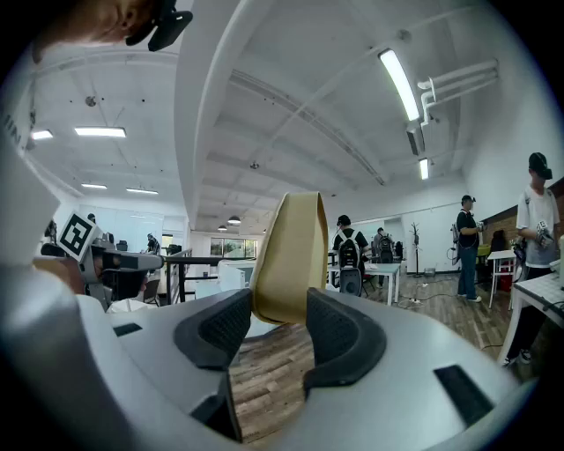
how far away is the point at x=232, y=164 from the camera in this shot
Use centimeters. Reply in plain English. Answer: Relative to the camera, the point at x=232, y=164 sits at a depth of 382.6 cm.
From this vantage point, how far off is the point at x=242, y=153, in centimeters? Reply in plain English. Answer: Measured from the camera, the point at x=242, y=153 is 352.9 cm away.
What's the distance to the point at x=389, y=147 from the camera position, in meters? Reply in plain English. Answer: The camera sees the point at x=389, y=147 at a depth of 2.614 m.
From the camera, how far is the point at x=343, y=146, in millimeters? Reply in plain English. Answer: In camera coordinates, the point at x=343, y=146 has a depth of 2781 mm.
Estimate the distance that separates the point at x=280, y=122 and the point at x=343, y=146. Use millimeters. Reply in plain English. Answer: A string stretched from the point at x=280, y=122 to the point at x=343, y=146 would measure 1570 mm.
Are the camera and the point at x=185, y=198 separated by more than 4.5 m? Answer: No
